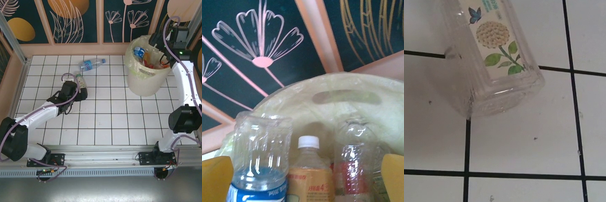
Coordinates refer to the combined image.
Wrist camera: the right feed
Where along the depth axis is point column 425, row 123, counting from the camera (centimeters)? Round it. 22 cm
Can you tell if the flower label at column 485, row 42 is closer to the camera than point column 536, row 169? Yes
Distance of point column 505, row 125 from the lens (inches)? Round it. 9 in
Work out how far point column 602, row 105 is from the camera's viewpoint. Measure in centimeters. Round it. 27 cm
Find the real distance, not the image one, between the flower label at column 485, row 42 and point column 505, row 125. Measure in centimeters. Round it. 8 cm
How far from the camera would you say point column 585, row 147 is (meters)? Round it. 0.25 m
